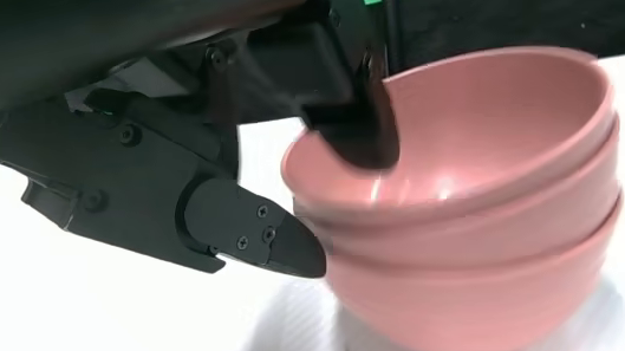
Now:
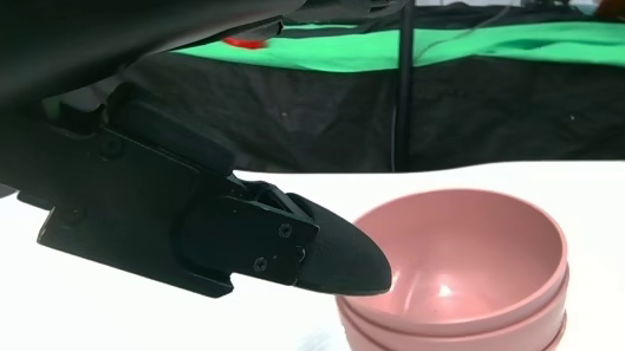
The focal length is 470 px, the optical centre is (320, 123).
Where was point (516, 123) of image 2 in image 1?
[522, 42]
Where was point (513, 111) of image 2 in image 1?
[516, 29]
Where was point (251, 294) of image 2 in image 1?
hidden
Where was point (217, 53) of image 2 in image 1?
hidden
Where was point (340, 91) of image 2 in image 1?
hidden
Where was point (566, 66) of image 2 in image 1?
out of view
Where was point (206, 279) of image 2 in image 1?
on the gripper
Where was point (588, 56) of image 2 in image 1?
out of view
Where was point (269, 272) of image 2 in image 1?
on the gripper
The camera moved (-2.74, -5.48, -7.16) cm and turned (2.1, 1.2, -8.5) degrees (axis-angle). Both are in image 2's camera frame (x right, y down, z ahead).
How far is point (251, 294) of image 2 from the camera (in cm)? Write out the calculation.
Match in image 1: hidden, so can't triangulate
Depth ≈ 34.1 cm
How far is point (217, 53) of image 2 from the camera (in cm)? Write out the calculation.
Match in image 1: hidden, so can't triangulate
Depth ≈ 83.4 cm
